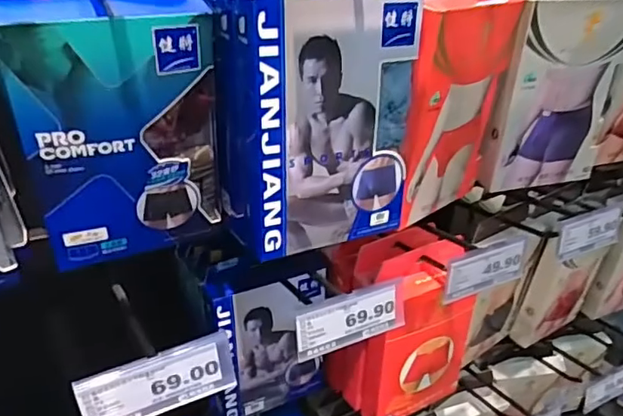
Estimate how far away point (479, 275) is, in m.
0.514
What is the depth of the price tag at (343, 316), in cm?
45.2
